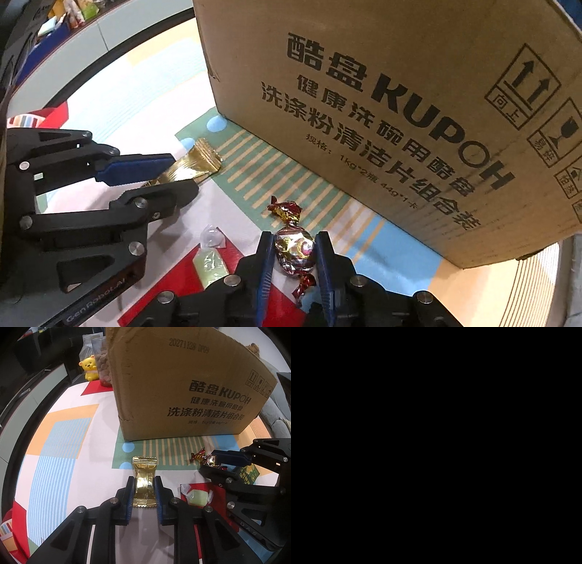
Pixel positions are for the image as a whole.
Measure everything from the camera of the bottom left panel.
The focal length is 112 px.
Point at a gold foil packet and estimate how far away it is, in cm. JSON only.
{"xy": [144, 471], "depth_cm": 12.6}
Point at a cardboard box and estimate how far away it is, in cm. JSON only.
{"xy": [182, 387], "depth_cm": 8.4}
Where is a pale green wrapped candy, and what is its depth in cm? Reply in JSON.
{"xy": [197, 495], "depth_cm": 11.0}
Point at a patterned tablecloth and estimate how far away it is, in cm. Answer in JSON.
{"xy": [60, 443], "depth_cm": 15.8}
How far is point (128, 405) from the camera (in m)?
0.10
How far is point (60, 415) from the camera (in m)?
0.20
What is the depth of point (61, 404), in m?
0.22
